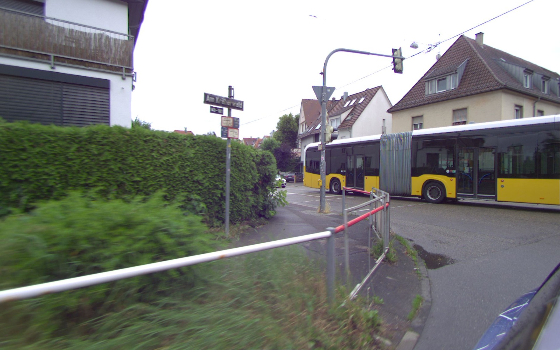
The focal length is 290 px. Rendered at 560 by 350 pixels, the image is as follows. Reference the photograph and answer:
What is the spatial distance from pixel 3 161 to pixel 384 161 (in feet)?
47.7

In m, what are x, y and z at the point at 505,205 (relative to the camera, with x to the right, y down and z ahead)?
(9.36, 1.32, 11.85)

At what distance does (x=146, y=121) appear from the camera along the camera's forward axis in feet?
152

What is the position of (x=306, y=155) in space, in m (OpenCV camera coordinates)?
(2.14, -1.16, 20.79)

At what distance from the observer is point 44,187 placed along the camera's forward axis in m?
4.17

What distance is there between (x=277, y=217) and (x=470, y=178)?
1028cm

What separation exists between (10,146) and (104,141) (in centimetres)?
112

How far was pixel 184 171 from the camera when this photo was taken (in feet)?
17.9

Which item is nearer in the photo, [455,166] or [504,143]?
[504,143]

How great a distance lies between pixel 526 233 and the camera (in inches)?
266

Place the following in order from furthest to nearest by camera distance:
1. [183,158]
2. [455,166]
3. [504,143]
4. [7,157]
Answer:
1. [455,166]
2. [504,143]
3. [183,158]
4. [7,157]

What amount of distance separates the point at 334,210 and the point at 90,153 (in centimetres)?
773

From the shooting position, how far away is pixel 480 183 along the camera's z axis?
44.8 ft

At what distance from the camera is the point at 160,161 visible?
5130 millimetres

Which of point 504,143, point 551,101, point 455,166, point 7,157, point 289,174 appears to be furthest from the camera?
point 289,174

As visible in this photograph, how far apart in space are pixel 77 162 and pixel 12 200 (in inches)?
36.7

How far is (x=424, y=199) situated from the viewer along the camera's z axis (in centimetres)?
1423

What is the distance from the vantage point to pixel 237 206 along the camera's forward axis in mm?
6499

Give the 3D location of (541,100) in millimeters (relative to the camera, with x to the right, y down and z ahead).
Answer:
(22341, -5775, 24355)

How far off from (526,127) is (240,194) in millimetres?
10971

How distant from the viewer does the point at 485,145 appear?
1156 centimetres

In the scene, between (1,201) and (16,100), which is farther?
(16,100)
